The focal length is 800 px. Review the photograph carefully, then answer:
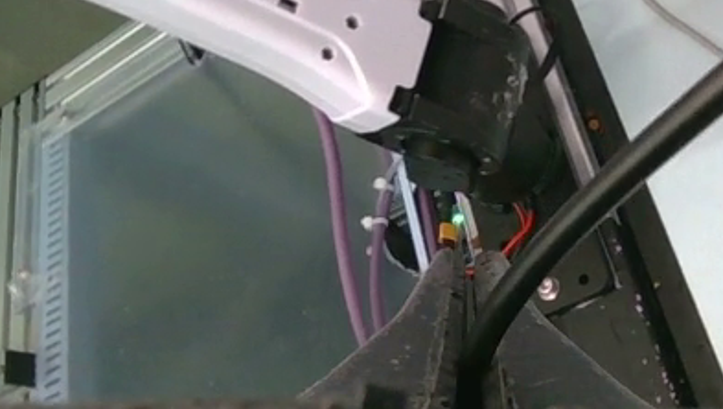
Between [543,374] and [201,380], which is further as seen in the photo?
[201,380]

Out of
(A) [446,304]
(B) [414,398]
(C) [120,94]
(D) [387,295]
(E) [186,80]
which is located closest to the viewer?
(B) [414,398]

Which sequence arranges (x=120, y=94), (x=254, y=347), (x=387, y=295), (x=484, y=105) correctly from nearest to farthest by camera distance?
(x=484, y=105)
(x=387, y=295)
(x=254, y=347)
(x=120, y=94)

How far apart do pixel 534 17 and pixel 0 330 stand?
53.9 centimetres

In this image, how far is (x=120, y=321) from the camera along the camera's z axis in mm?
675

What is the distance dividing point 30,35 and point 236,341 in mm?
526

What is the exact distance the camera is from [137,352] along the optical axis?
0.651m

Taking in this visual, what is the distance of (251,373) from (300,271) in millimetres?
78

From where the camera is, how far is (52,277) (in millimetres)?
741

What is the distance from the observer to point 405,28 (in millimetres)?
361

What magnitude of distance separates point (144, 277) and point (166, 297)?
0.114 feet

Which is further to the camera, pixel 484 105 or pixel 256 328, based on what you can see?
pixel 256 328

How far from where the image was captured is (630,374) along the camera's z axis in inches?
16.35

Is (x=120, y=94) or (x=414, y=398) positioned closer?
(x=414, y=398)

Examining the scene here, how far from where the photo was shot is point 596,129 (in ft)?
1.604

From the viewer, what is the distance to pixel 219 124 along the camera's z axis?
682 mm

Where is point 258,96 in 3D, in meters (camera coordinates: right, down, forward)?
(-0.082, -0.089, 0.666)

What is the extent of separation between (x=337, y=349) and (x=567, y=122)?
0.212 meters

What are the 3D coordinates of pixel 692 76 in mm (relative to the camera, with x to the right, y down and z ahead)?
(197, -76, 447)

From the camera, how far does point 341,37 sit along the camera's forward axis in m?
0.349

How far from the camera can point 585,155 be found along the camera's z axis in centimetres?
47.2

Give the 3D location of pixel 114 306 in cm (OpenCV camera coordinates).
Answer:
(-19.9, 8.3, 68.6)

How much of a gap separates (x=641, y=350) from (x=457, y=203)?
0.517 ft
